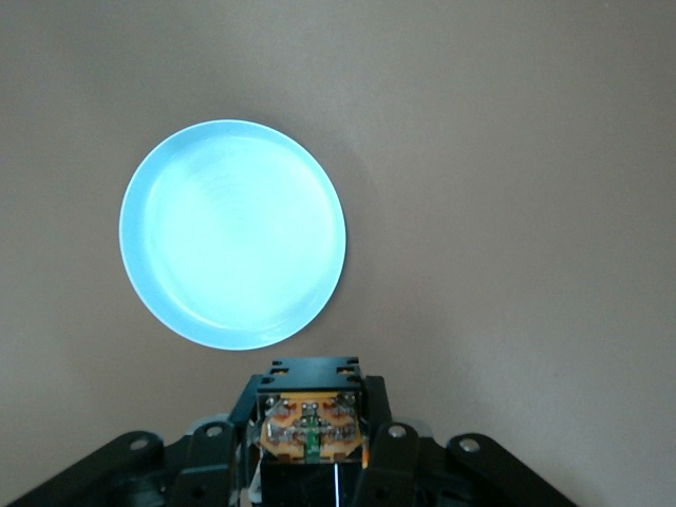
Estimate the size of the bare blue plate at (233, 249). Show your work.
Physical span ≈ 18.9 cm
Edge pixels: (150, 152), (314, 317)
Span in the image = √((314 - 150)² + (317 - 152)²) = 233 px
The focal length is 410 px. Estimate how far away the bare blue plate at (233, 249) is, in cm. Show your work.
Distance = focal length · physical span / span in the image = 410 · 18.9 / 233 = 33.3 cm
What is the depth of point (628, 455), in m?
0.354
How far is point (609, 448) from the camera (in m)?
0.354
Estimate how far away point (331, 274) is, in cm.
33.8
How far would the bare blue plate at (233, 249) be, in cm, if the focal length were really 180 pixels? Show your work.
Distance = focal length · physical span / span in the image = 180 · 18.9 / 233 = 14.6 cm
